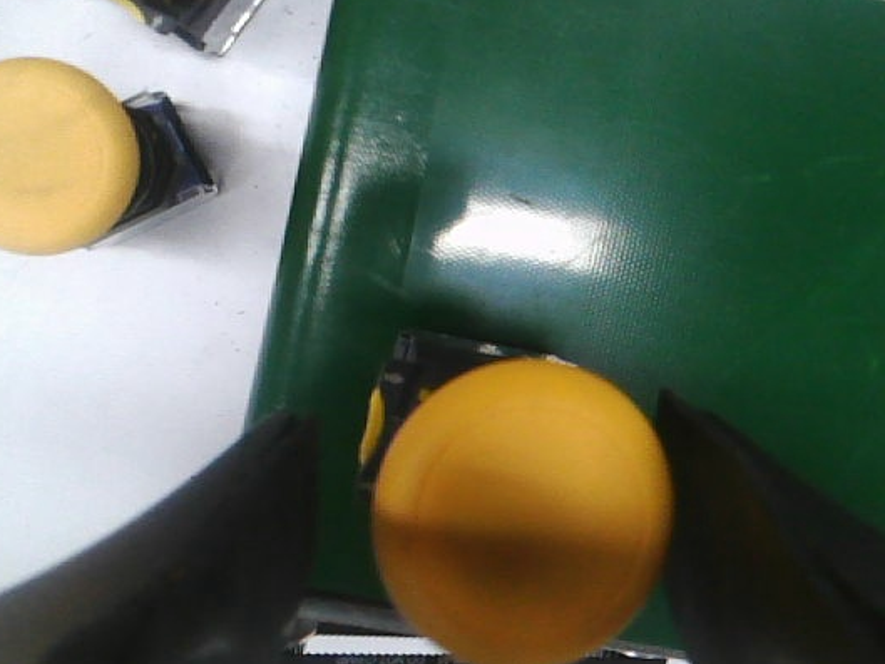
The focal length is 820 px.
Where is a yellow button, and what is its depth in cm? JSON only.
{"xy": [44, 153], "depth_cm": 16.0}
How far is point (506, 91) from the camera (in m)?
0.173
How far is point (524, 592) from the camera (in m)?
0.105
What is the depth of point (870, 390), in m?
0.186
